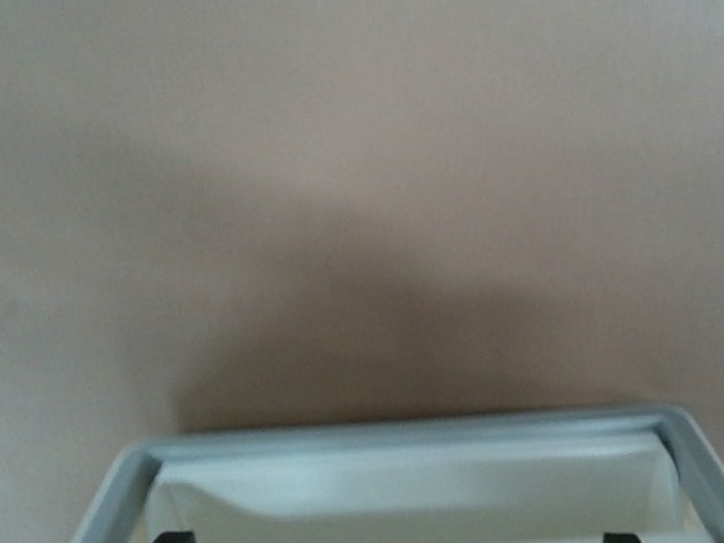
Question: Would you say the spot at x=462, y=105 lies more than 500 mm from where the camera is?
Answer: no

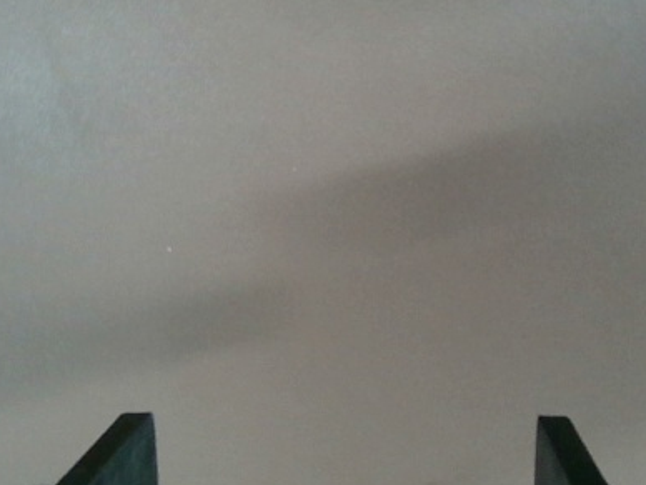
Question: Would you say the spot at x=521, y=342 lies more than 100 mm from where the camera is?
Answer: yes

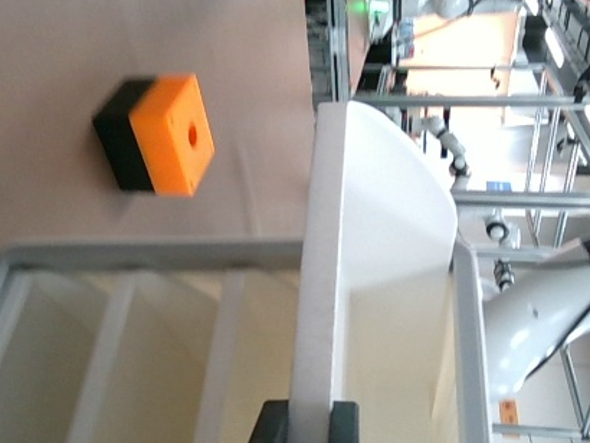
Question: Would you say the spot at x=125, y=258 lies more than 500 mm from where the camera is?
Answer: no

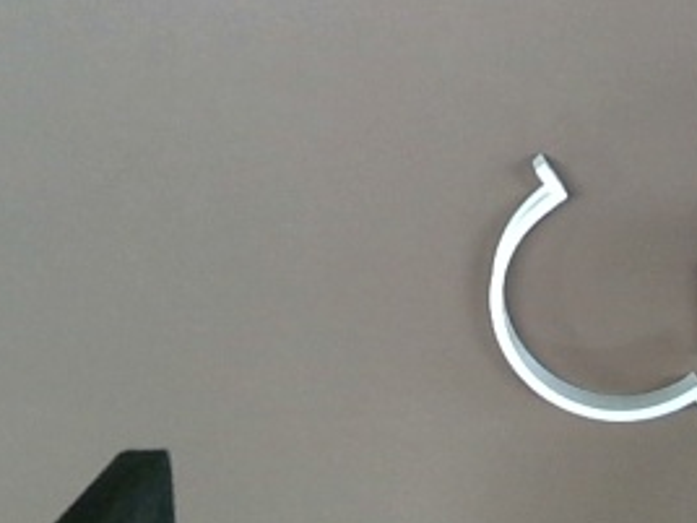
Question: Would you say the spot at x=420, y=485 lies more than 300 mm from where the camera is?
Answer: yes

